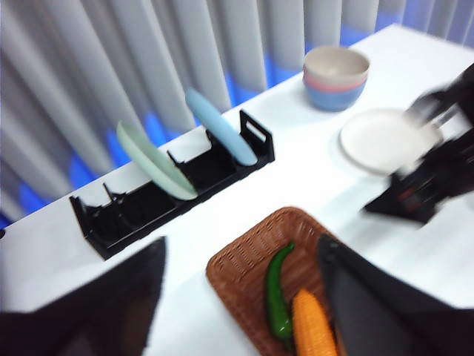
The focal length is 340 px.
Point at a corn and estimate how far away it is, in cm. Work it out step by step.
Position in the image: (313, 334)
Edges: (293, 327), (327, 320)
Size in pixels = sqrt((327 - 293)^2 + (327 - 320)^2) = 35 px
Actual size ≈ 4.7 cm
Distance = focal length * actual size / size in pixels = 340 * 4.7 / 35 = 45.7 cm
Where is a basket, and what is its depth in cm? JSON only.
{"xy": [235, 271], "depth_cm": 55.9}
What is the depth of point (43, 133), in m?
0.712
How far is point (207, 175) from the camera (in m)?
0.732
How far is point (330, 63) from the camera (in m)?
0.859
